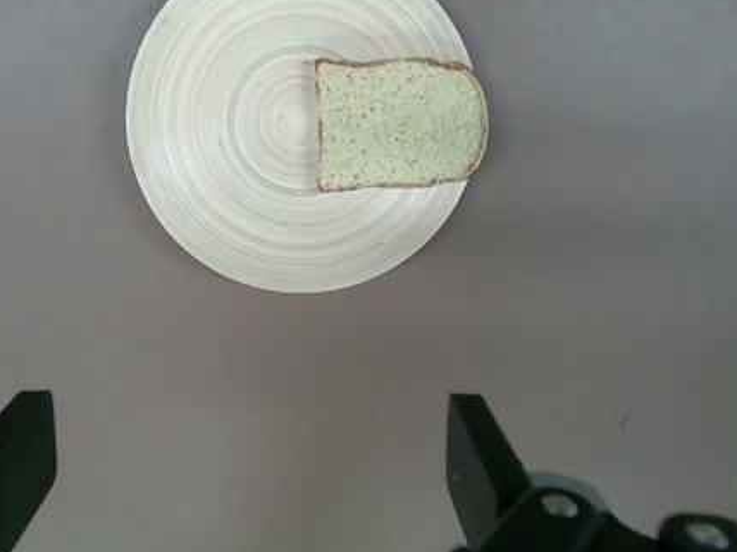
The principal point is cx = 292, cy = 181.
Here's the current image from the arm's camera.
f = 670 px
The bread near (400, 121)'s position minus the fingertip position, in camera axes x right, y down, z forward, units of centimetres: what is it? [10.1, -11.3, 40.1]
